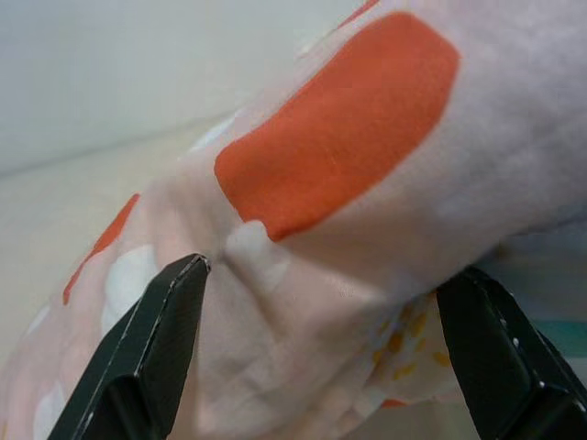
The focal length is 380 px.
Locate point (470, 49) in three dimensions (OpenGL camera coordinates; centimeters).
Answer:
(2.9, 2.8, -6.1)

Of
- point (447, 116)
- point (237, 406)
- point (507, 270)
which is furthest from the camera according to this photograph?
point (237, 406)

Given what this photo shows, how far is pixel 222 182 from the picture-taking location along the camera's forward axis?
0.098m

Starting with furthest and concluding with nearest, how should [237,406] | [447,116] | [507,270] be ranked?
[237,406] → [507,270] → [447,116]

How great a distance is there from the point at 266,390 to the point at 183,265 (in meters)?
0.040

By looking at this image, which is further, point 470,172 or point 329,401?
point 329,401

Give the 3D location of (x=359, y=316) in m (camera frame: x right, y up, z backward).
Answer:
(0.014, -0.022, -0.083)

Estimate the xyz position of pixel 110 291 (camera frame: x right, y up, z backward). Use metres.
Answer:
(-0.065, -0.026, -0.130)

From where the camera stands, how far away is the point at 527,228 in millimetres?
71

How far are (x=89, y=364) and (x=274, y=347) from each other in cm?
4.3

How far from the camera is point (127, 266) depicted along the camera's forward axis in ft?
0.435

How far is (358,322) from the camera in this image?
8.4 centimetres

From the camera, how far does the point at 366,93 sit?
2.72 inches

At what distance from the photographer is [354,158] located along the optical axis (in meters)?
0.070

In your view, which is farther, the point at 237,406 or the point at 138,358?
the point at 237,406

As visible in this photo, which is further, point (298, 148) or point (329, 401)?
point (329, 401)

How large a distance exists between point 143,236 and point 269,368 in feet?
0.226

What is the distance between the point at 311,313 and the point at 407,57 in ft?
0.185

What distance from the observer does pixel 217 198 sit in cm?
10.1

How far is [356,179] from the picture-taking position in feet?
0.229

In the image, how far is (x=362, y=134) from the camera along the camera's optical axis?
69 millimetres

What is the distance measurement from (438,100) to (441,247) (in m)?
0.028

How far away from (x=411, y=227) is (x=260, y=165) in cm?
3.7
